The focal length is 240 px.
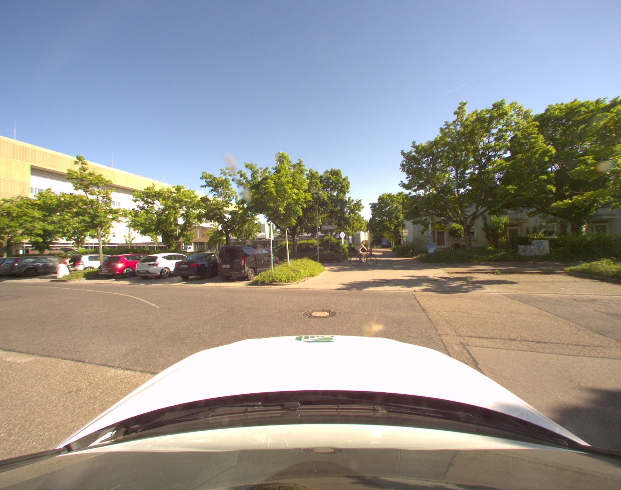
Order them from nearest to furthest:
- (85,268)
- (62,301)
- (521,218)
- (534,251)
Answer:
1. (62,301)
2. (534,251)
3. (85,268)
4. (521,218)

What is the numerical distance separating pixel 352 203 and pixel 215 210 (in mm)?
22973

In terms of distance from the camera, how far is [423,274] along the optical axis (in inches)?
453

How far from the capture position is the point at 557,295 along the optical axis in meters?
6.92

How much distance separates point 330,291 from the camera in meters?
8.75

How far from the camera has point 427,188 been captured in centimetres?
1830

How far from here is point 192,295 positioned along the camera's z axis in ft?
28.7

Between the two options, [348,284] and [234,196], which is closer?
[348,284]

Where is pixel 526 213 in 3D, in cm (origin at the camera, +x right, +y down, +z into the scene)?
(2191, -315, 2419)

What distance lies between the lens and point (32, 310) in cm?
691

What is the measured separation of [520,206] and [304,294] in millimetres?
21805

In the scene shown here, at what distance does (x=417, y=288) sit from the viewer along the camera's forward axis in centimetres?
866

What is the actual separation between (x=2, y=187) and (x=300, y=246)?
8183 cm

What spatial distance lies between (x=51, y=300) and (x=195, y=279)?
5.59 metres

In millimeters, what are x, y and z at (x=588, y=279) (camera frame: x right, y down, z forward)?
(10637, 1313, 9120)

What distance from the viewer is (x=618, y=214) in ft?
69.7

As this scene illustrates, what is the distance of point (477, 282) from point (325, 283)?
596 centimetres

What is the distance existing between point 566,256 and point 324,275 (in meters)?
15.3

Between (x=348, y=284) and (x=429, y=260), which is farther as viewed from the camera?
(x=429, y=260)

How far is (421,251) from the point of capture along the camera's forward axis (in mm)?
25768

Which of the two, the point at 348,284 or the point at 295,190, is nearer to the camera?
the point at 348,284

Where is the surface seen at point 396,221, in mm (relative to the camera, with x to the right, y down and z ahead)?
(16575, -4425, 46028)

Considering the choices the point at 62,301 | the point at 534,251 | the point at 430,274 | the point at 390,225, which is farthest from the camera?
the point at 390,225
